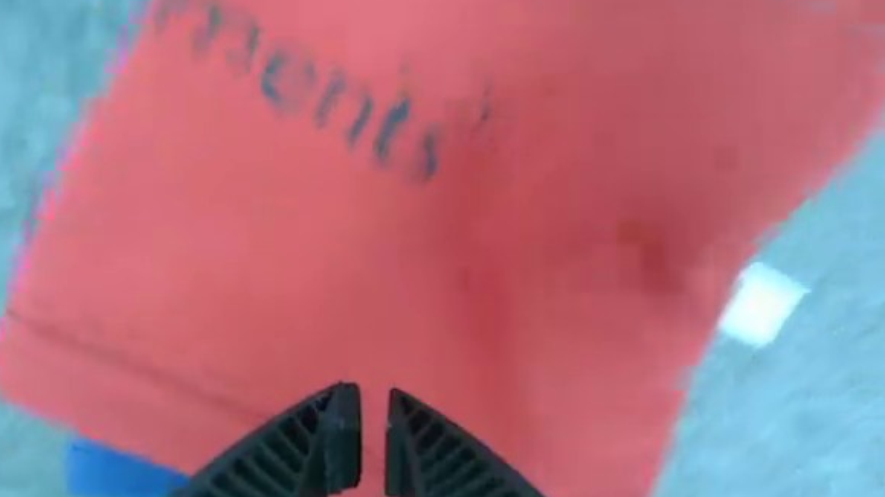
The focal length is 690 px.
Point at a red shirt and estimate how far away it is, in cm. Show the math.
Pixel: (412, 232)
Opposite edges: (125, 65), (727, 294)
Apparent size = √((727 − 125)² + (294 − 65)²) = 644 px
Physical size ≈ 21.8 cm
Depth = focal length × physical size / apparent size = 690 × 21.8 / 644 = 23.4 cm
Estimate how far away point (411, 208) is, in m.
0.225
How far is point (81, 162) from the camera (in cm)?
21.2
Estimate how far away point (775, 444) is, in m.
0.277
